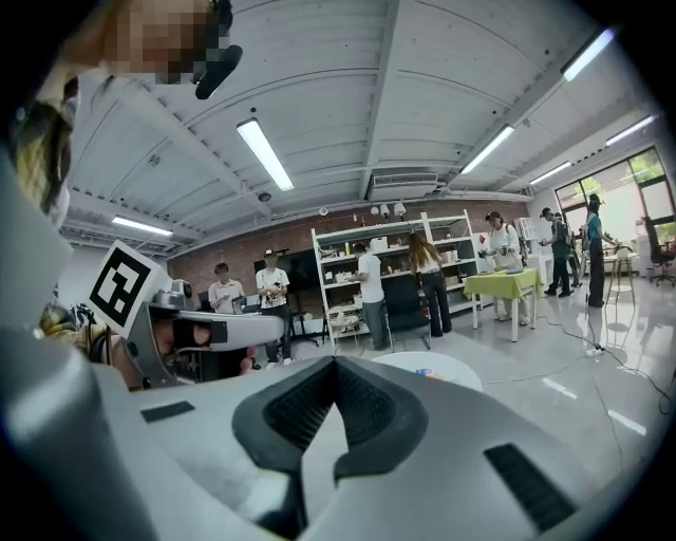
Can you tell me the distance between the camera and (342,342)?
2.684 metres

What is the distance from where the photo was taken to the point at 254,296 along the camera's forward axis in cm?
298.1

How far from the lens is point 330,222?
3254 millimetres

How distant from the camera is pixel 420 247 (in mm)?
2080

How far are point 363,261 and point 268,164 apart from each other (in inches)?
66.98

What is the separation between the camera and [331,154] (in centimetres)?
205.0

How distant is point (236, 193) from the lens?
2400 millimetres

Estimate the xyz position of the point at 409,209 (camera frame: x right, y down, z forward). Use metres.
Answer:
(1.611, -1.517, 3.221)

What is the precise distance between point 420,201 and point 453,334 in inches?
113.00

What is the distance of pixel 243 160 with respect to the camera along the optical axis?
172.3 centimetres

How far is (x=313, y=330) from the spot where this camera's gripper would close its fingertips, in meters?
3.350

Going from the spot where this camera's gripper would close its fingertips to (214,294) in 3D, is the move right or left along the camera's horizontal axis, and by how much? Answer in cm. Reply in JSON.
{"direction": "left", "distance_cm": 167.7}

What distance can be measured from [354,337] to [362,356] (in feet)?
2.405

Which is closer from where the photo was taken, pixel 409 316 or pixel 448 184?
pixel 409 316

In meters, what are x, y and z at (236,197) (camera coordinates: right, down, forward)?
(-1.703, -1.367, 2.272)

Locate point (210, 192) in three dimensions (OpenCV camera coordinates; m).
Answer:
(-2.154, -1.455, 2.122)

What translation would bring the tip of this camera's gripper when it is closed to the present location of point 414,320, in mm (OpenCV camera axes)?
(961, 473, 1710)

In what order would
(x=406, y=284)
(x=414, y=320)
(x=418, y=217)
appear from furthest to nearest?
1. (x=418, y=217)
2. (x=406, y=284)
3. (x=414, y=320)

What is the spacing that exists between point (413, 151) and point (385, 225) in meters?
1.376

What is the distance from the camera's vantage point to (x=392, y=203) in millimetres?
3125

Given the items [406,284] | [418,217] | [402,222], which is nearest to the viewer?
[406,284]

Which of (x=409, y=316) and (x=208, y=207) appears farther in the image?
(x=208, y=207)

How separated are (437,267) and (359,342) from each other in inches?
66.12

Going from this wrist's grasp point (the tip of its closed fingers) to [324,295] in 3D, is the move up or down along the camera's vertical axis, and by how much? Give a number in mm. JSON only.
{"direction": "down", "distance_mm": 238}

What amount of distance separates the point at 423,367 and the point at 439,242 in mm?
2714

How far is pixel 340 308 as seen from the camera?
269.8 cm

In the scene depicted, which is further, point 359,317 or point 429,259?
point 359,317
